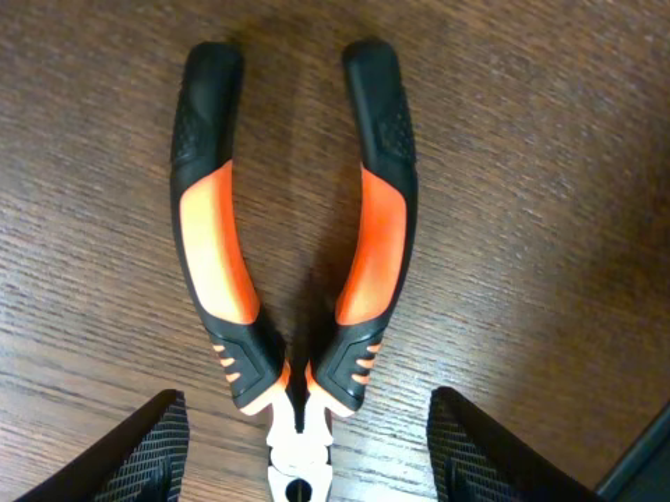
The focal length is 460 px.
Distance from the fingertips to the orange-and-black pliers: 2cm.
